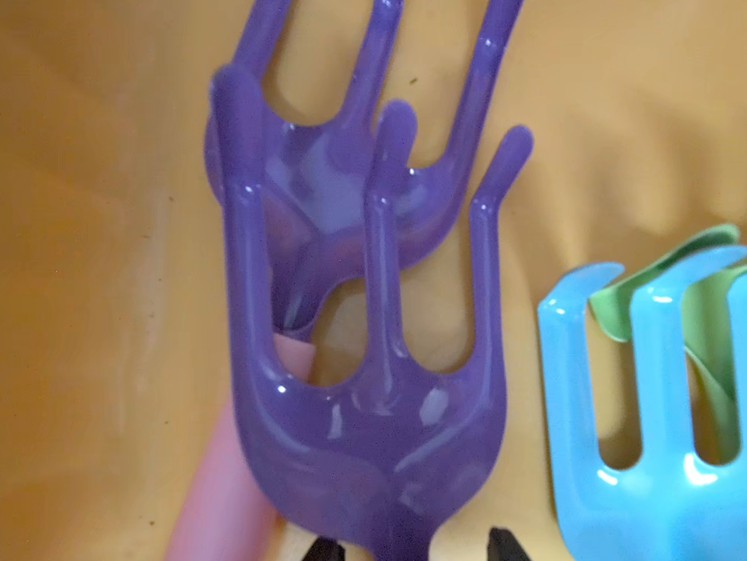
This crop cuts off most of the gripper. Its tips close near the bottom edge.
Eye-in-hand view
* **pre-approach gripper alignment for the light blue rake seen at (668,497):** right: 73 mm / up: 1 mm
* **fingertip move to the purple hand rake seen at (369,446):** left: 10 mm / up: 31 mm / forward: 0 mm
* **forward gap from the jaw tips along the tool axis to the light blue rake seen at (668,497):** 14 mm
